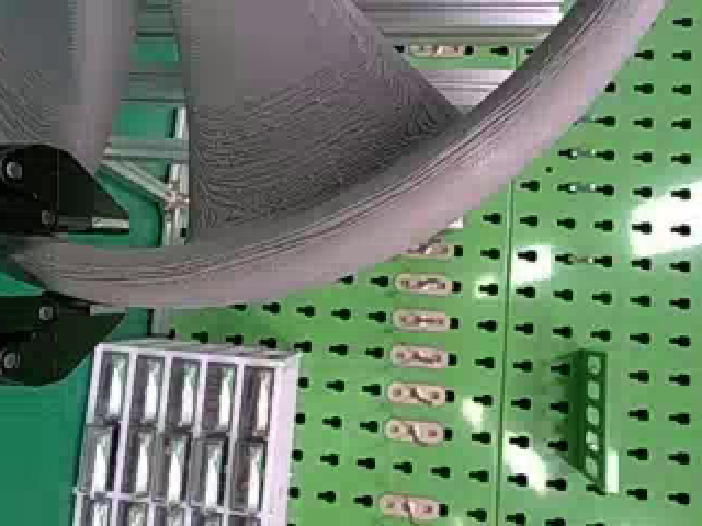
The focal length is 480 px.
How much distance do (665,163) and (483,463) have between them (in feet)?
1.57

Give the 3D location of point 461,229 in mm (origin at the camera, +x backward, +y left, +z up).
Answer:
(-678, -154, 48)

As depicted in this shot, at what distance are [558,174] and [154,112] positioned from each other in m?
0.57

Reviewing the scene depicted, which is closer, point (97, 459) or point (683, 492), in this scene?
point (97, 459)

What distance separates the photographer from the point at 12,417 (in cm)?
40.7

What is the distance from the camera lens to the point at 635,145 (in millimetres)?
683

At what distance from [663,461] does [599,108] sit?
481mm

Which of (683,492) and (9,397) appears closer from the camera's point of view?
(9,397)

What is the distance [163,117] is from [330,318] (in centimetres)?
37.5

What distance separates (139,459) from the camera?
49.9 centimetres

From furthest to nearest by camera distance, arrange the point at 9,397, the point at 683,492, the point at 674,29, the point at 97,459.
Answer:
the point at 674,29 > the point at 683,492 > the point at 97,459 > the point at 9,397

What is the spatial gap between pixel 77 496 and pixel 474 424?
1.612 feet

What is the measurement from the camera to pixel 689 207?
0.67 meters

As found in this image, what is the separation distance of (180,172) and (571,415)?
25.34 inches

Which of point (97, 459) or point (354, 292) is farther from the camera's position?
point (354, 292)

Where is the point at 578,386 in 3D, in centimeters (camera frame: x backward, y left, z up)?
(-63.5, -29.4, -16.2)

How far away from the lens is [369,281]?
671mm

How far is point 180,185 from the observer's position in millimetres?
691

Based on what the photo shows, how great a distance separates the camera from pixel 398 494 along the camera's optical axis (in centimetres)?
63.2

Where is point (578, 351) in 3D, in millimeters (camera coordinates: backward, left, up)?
(-643, -298, -117)

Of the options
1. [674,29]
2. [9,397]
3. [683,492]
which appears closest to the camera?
[9,397]

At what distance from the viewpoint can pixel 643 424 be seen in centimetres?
63.8

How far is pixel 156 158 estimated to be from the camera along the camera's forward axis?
0.45 meters
